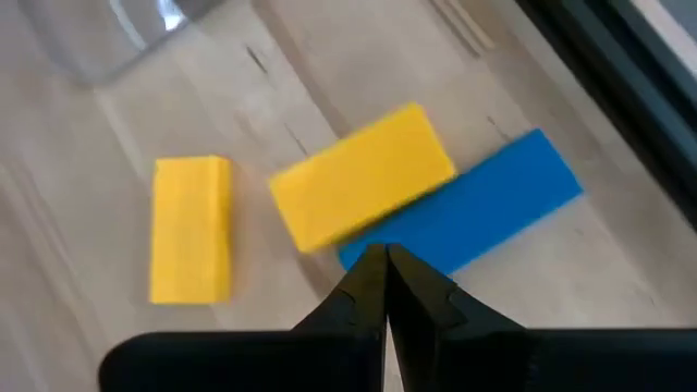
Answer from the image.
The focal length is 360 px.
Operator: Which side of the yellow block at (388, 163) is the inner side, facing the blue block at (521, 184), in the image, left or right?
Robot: right
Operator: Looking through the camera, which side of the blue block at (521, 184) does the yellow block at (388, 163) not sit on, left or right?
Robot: right
